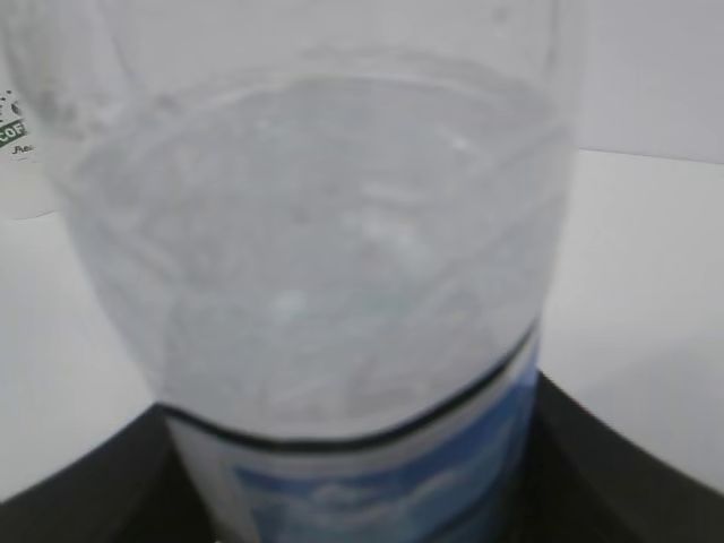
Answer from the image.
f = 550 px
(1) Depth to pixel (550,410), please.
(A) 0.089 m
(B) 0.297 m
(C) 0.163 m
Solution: A
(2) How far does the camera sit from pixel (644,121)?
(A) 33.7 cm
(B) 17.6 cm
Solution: A
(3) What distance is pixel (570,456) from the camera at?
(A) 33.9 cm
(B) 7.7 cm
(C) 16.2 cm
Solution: B
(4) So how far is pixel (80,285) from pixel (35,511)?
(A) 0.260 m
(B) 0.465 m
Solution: A
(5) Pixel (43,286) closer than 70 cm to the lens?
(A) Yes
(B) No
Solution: A
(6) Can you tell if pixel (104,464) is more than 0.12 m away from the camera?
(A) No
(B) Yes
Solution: A
